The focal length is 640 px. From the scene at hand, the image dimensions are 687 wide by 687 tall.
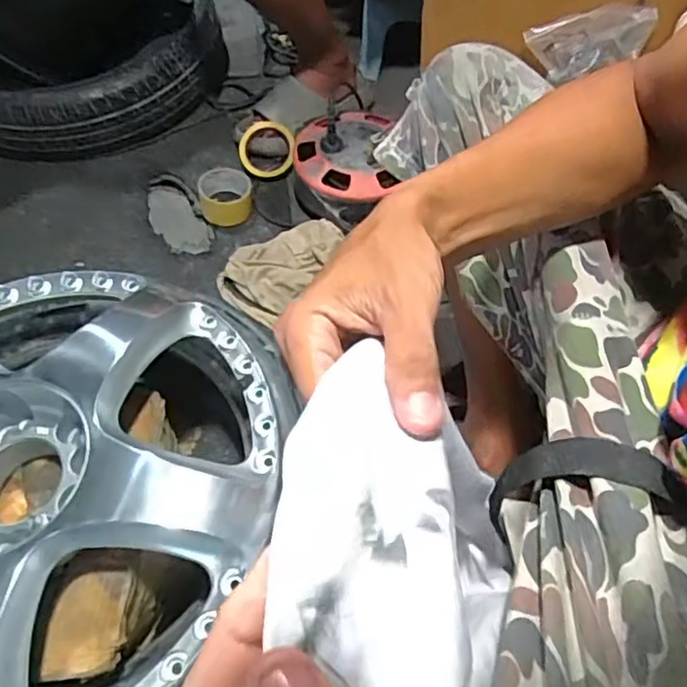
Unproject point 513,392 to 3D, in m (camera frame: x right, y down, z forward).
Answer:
(0.176, 0.049, 0.653)

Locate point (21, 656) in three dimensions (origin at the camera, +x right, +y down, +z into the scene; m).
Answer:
(-0.225, 0.218, 0.476)

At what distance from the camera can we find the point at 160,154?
116.8cm

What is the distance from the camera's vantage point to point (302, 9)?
0.929 meters

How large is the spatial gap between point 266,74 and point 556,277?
1.003 meters

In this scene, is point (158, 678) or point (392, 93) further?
point (392, 93)

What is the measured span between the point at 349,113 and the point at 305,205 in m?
0.165

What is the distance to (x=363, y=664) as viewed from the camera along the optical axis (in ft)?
0.585

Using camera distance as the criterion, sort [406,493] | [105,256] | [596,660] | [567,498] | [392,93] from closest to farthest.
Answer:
1. [406,493]
2. [596,660]
3. [567,498]
4. [105,256]
5. [392,93]

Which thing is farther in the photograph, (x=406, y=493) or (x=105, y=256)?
(x=105, y=256)

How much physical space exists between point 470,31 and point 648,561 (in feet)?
2.851

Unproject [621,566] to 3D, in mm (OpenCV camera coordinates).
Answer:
(133, 105, 304)

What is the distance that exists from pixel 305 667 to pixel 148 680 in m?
0.386

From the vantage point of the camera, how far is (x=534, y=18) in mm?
938

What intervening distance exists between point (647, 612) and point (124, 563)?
423 millimetres

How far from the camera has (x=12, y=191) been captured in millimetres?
1133

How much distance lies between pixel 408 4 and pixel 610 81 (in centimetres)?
76.3

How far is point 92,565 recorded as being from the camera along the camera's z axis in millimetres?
557

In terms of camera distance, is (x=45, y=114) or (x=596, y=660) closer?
(x=596, y=660)

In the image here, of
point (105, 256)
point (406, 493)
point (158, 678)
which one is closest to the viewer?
point (406, 493)

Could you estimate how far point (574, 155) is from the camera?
0.382 m

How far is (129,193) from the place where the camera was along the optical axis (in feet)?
3.582

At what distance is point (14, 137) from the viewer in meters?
1.104
